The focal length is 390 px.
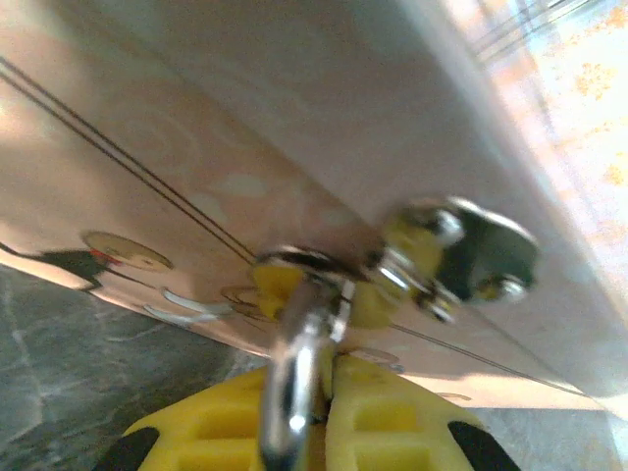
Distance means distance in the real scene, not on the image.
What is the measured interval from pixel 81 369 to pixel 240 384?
1.30 inches

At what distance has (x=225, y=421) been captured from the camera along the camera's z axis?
0.237 ft

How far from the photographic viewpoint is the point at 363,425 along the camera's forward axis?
6.5cm

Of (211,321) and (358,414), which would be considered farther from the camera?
(211,321)

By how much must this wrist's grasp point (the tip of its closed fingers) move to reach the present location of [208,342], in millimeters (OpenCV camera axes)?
(-28, -7, 7)

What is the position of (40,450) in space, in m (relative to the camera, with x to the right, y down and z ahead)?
(-0.049, 0.039, 0.070)

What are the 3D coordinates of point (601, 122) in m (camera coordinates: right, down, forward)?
(0.398, -0.155, 0.519)

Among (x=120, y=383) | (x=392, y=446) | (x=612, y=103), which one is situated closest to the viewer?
(x=392, y=446)

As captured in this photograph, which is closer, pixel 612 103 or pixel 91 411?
pixel 91 411

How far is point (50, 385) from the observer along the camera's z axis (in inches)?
2.91

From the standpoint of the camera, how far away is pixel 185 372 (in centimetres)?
9.4

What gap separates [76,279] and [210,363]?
0.129 ft

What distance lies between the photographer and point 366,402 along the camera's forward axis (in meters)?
0.070

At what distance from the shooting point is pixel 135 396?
8.4cm

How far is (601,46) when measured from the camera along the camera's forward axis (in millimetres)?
529

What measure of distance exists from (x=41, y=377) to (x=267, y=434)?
4.7cm

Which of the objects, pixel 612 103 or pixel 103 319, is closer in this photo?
pixel 103 319

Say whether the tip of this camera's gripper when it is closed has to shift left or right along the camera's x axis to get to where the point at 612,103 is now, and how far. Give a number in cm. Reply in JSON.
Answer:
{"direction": "right", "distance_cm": 40.9}

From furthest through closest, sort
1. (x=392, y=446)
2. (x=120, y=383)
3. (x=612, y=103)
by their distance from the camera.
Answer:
(x=612, y=103), (x=120, y=383), (x=392, y=446)

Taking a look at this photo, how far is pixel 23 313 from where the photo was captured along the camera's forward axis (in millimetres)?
74

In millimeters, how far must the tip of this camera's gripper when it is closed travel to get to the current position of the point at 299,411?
34

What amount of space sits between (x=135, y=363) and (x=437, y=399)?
6.4cm

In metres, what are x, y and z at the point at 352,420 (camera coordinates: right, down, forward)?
(0.007, 0.031, 0.064)

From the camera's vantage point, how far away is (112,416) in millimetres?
80

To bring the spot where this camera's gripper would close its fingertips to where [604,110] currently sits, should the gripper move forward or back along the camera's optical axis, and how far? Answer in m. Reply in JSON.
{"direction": "forward", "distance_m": 0.426}
